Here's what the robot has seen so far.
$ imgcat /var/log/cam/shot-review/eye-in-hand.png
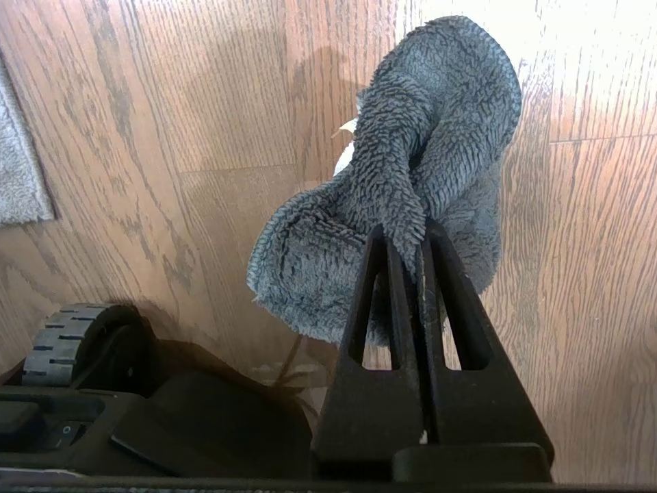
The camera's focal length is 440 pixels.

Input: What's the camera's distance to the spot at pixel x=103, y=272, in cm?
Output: 54.6
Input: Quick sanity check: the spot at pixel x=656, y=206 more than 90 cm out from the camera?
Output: No
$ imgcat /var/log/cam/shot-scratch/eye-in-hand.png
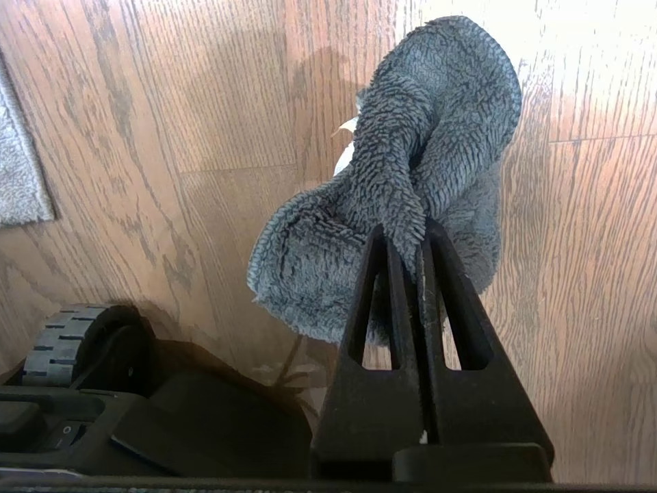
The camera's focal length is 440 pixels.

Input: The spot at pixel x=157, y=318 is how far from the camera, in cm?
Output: 56.5
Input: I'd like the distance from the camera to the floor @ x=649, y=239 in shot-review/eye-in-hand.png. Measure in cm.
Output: 45.2
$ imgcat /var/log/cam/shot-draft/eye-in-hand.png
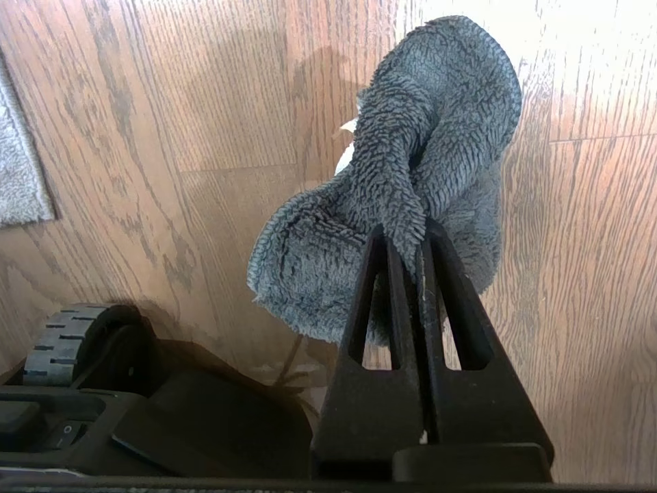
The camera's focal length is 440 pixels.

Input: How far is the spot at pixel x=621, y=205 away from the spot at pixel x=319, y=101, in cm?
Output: 33.4
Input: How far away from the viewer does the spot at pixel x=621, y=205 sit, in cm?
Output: 44.1
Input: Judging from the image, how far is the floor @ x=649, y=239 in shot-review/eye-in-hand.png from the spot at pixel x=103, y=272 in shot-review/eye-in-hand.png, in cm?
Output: 62.5
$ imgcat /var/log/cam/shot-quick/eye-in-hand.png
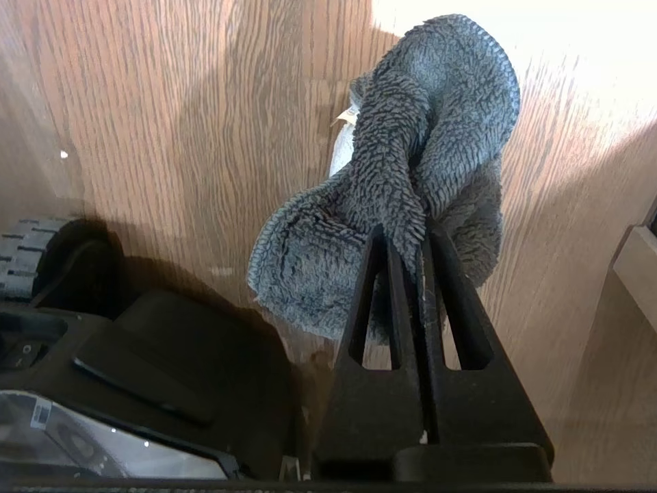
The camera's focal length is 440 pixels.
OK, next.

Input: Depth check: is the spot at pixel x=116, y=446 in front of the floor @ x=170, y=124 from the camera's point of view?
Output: Yes
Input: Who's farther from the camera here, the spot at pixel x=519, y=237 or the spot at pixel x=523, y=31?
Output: spot at pixel x=519, y=237
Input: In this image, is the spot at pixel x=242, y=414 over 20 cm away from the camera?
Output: Yes
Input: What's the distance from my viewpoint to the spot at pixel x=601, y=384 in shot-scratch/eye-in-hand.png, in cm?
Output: 53.4
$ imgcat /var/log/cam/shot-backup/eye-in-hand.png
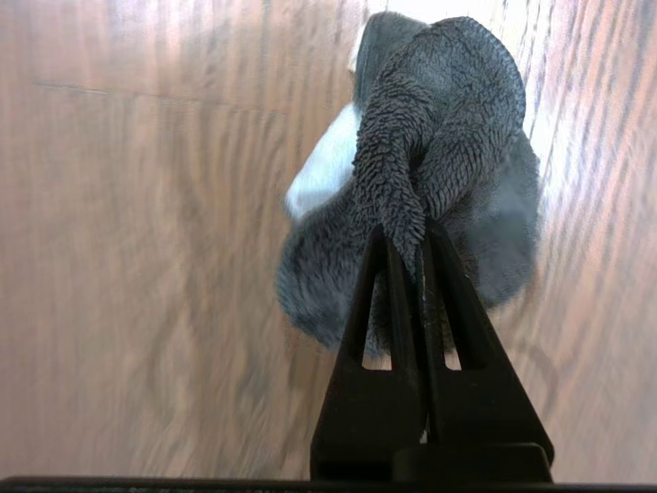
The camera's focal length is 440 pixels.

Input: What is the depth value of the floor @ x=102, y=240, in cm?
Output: 25.4
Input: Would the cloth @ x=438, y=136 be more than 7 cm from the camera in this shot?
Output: Yes
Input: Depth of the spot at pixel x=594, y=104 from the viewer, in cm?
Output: 20.0
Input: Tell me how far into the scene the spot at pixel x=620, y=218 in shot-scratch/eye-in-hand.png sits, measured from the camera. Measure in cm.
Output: 44.6
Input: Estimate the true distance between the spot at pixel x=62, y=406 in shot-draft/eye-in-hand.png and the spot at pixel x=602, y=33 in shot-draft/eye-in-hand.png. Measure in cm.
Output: 58.4
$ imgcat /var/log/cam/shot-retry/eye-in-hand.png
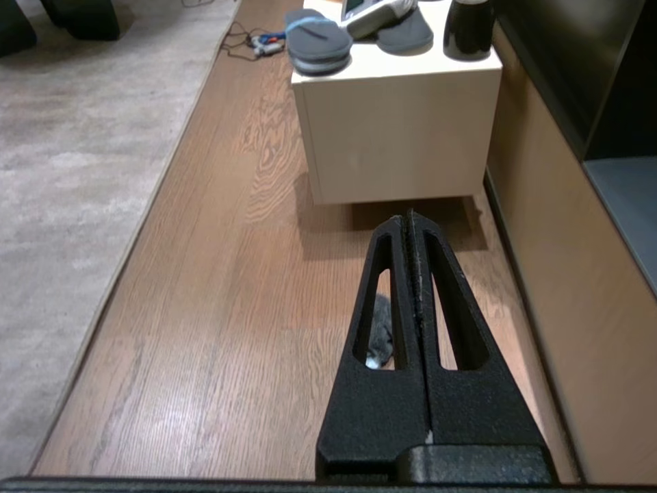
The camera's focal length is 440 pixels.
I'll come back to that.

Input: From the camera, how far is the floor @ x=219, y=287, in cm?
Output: 101.9
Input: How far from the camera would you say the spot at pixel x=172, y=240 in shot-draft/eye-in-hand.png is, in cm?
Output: 51.8
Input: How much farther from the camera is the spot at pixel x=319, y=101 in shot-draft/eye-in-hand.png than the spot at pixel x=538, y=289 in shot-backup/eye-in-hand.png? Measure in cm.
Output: 20.8
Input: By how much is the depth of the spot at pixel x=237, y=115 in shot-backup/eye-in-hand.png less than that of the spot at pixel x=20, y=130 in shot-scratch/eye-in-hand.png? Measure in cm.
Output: 25.1
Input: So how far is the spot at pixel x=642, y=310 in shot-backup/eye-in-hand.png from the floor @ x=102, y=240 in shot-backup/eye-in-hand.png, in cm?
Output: 29.7
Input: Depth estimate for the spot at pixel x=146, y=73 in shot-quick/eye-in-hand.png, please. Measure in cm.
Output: 42.9
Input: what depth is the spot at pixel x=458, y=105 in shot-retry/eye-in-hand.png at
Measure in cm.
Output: 82.0
